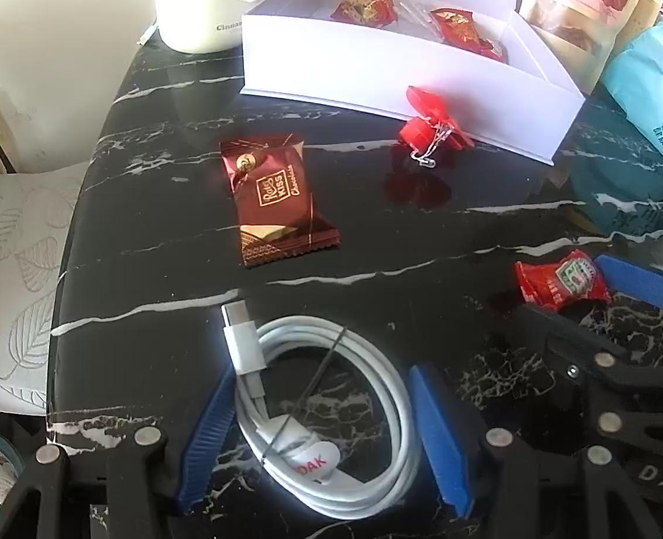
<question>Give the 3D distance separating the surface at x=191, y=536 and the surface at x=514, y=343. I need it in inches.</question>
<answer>around 5.7 in</answer>
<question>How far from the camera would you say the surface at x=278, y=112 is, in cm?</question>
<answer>around 20.8 cm</answer>
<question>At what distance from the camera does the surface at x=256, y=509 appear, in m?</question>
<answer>around 0.098 m</answer>
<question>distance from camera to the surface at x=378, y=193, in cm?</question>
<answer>around 17.7 cm</answer>
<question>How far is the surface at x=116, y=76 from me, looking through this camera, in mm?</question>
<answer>around 507 mm</answer>
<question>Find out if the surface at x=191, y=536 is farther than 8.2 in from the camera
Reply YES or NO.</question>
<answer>NO</answer>
